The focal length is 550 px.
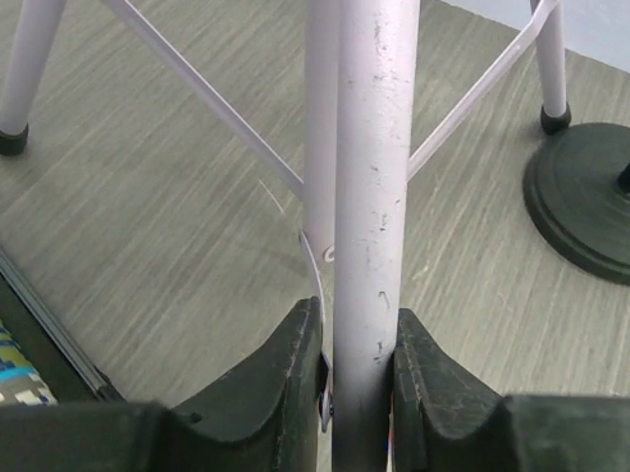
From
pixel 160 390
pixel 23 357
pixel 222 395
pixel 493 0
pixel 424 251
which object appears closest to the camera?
pixel 222 395

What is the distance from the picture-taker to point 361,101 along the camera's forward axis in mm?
93

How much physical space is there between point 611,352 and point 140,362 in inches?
9.18

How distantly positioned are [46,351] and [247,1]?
1.006ft

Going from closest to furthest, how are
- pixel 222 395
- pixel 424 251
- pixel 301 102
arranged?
pixel 222 395 < pixel 424 251 < pixel 301 102

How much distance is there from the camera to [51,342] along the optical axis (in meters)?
0.211

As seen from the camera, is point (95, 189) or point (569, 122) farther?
point (569, 122)

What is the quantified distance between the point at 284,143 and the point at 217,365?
14.4 centimetres

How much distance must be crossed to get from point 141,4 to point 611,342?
0.382 m

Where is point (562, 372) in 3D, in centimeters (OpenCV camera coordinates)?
(12.4, 6.8, 26.4)

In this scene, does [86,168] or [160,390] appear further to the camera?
[86,168]

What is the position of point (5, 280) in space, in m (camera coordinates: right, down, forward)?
(-0.120, 0.018, 0.226)

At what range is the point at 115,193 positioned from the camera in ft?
1.039

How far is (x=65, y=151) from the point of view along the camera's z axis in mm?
333

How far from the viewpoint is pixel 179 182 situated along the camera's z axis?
323mm

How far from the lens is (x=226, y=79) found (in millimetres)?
372

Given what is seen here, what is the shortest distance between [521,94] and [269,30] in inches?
7.26

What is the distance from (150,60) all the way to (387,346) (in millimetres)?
326

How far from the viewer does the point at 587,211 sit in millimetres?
301

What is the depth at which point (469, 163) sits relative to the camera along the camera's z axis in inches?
13.37

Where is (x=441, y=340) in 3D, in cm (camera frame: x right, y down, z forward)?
(6.4, 5.3, 27.2)

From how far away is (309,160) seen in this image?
8.52 inches

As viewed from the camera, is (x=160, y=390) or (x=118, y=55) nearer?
(x=160, y=390)
